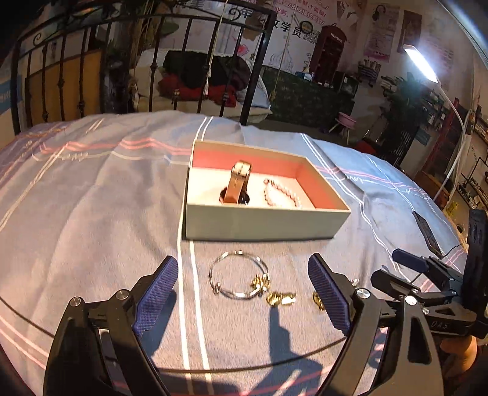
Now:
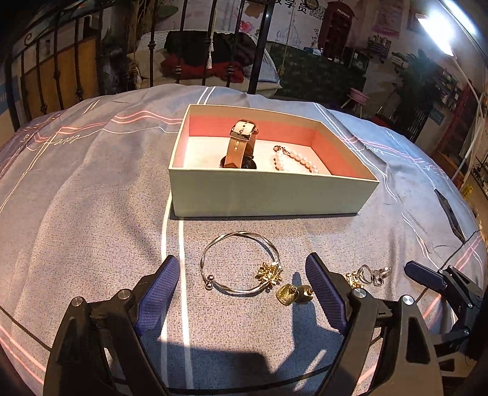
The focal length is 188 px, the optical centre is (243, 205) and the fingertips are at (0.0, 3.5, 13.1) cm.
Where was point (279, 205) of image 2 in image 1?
[268, 232]
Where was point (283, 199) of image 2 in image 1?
[271, 227]
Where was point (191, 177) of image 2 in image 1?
[202, 210]
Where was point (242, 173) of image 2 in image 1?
[241, 209]
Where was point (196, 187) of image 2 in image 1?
[206, 218]
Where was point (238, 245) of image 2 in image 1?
[236, 262]
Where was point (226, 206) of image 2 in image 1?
[227, 232]
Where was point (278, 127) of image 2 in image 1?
[268, 162]
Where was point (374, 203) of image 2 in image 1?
[348, 228]
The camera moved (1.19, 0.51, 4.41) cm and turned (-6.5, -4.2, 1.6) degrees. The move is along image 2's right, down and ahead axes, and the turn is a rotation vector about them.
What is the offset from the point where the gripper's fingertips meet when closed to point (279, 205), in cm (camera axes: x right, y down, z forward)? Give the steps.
Same point in image 1: (268, 232)
Lens distortion: small
With the camera's turn undone = (268, 232) rotated by (6.5, 4.2, -1.6) degrees = (282, 210)
Disparity in y = 210 - 205 = 5 px, too small to triangulate
Estimated depth: about 15.7 cm
Right of the camera = (x - centre x) * depth / focal length = (279 - 243) * 15.7 / 188 = 3.0 cm
Down from the camera = (y - centre y) * depth / focal length = (205 - 205) * 15.7 / 188 = 0.0 cm
Offset = (right, down, depth) - fingertips = (3.0, 0.0, 15.7) - (0.0, 3.5, 13.1) = (3.0, -3.5, 2.6) cm
Between the fingers? no
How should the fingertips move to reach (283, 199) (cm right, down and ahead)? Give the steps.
Same point in image 1: (271, 227)
Lens distortion: small
With the camera's turn undone = (271, 227) rotated by (6.5, 4.2, -1.6) degrees = (285, 205)
Disparity in y = 205 - 199 = 6 px, too small to triangulate
Estimated depth: about 15.1 cm
Right of the camera = (x - centre x) * depth / focal length = (283 - 243) * 15.1 / 188 = 3.2 cm
Down from the camera = (y - centre y) * depth / focal length = (199 - 205) * 15.1 / 188 = -0.5 cm
Offset = (right, down, depth) - fingertips = (3.2, -0.5, 15.1) - (0.0, 3.5, 13.1) = (3.2, -4.0, 2.0) cm
Between the fingers? no
